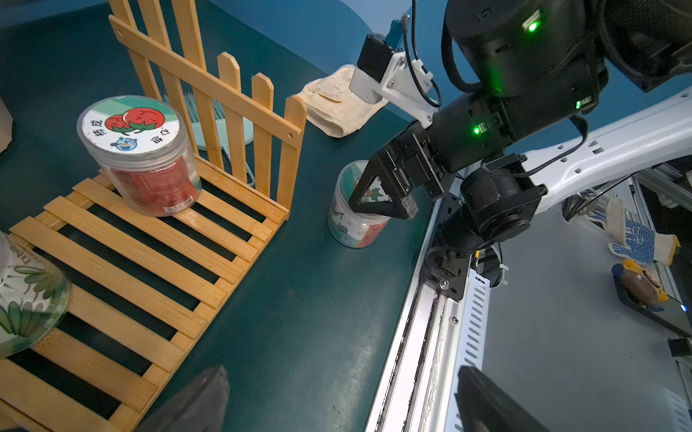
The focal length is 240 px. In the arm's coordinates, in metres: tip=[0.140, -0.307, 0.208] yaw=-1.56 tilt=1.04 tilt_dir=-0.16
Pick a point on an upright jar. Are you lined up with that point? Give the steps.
Upright jar: at (353, 228)
Going straight down, the gripper lands at: (291, 385)
Error right in the picture: about 0.057 m
Error up in the picture: about 0.160 m
Picture right, in the arm's axes = (cos(yaw), sin(yaw)) = (cos(-1.56), sin(-1.56)) = (0.011, -1.000)
Picture up, in the arm's axes = (-sin(yaw), cos(yaw)) = (1.000, 0.011)
Move = error right * picture right + error up * picture up = 0.057 * (0.011, -1.000) + 0.160 * (1.000, 0.011) = (0.161, -0.055) m
New position = tip + move = (0.140, -0.307) + (0.161, -0.055) = (0.301, -0.362) m
Distance to move = sqrt(0.161^2 + (-0.055)^2) = 0.170 m
Lined up (within 0.02 m)? 0.170 >= 0.02, so no
